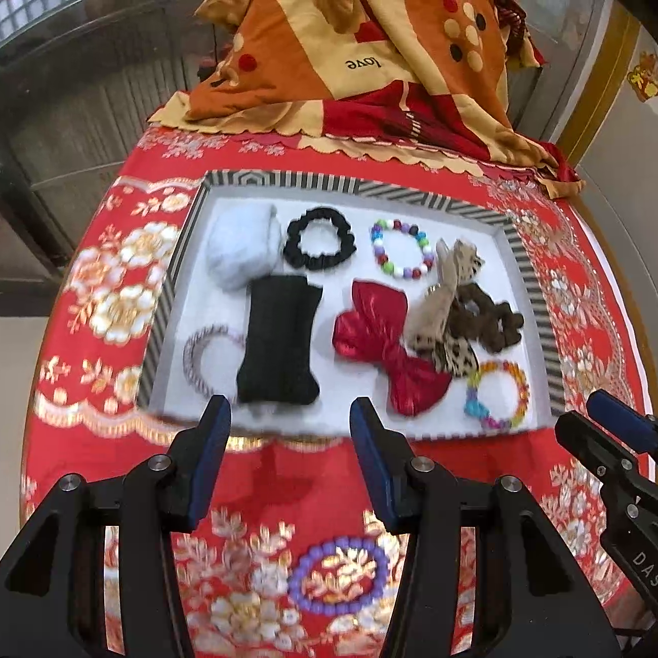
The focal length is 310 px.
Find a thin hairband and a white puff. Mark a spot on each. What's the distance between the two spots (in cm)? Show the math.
Thin hairband: pixel (217, 330), depth ≈ 23.3 cm
White puff: pixel (243, 250), depth ≈ 21.8 cm
Gap across the image ≈ 6.1 cm
Depth gap = 23.3 - 21.8 = 1.5 cm
Total distance = sqrt(gap across the image^2 + depth gap^2) = sqrt(6.1^2 + 1.5^2) = 6.3 cm
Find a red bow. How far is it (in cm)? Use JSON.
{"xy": [367, 334], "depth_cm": 20.9}
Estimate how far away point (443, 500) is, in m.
0.06
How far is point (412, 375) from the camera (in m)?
0.21
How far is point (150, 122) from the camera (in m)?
0.37
